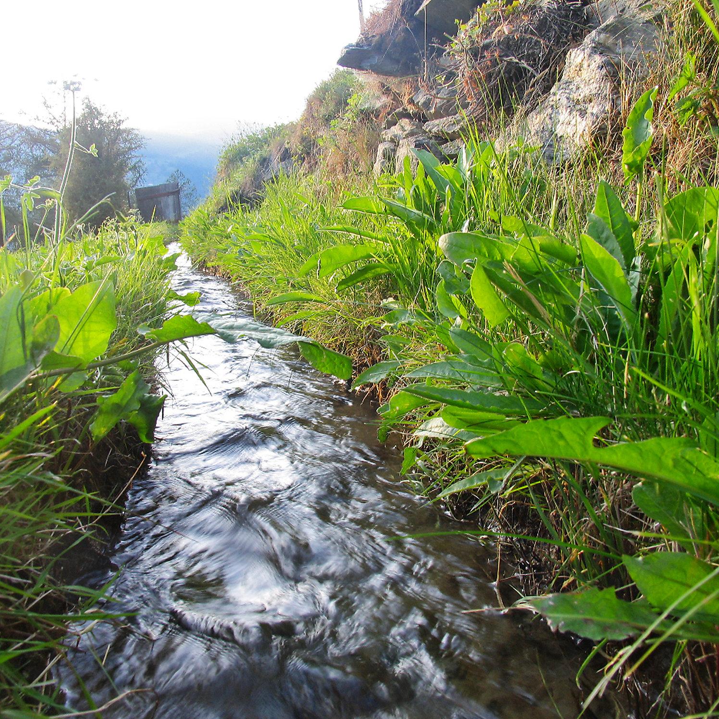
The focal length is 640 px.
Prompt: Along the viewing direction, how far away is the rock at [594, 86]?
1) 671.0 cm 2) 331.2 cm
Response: 2

